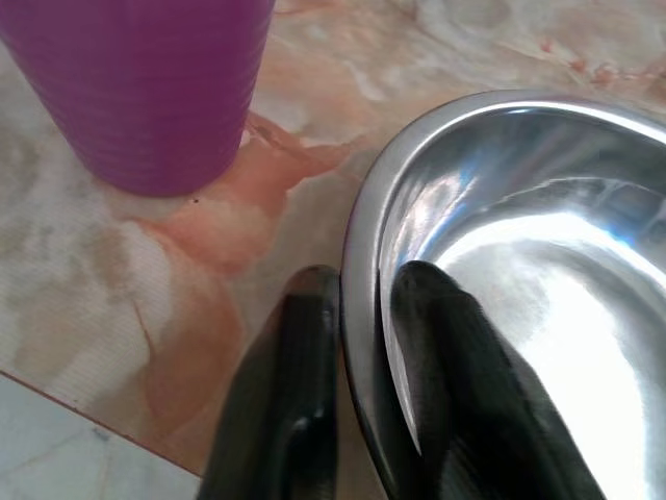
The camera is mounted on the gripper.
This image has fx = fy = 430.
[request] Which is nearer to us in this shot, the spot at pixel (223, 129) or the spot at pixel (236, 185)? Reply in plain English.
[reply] The nearer to the camera, of the spot at pixel (223, 129) and the spot at pixel (236, 185), is the spot at pixel (223, 129).
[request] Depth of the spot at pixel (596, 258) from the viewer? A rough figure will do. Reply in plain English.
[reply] From the viewpoint of this photo, the spot at pixel (596, 258) is 17 cm away.
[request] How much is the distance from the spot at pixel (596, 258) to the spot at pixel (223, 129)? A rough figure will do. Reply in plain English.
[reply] The distance from the spot at pixel (596, 258) to the spot at pixel (223, 129) is 15 cm.
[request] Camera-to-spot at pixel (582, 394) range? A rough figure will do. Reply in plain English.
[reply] The z-distance from the camera to the spot at pixel (582, 394) is 14 cm.
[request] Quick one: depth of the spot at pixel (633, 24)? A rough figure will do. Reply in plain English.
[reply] From where the picture was taken, the spot at pixel (633, 24) is about 33 cm away.
